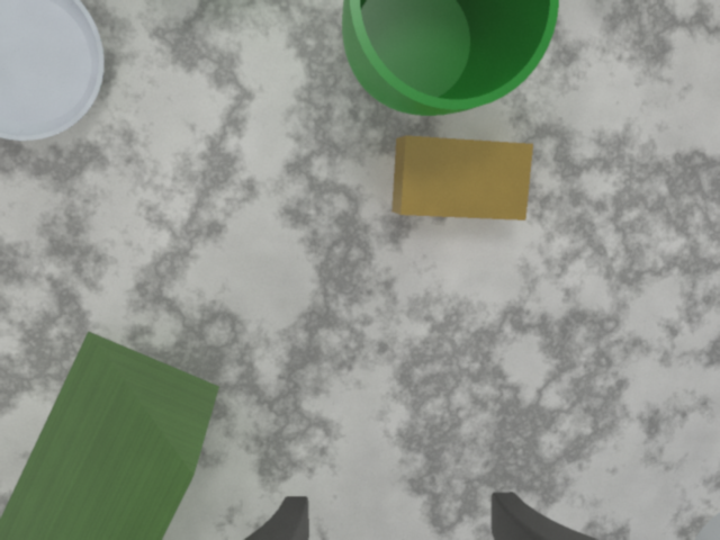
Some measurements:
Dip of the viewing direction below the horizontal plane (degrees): 78 degrees
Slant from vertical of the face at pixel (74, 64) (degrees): 90 degrees
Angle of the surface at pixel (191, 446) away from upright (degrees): 0 degrees
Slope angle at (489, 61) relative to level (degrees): 83 degrees
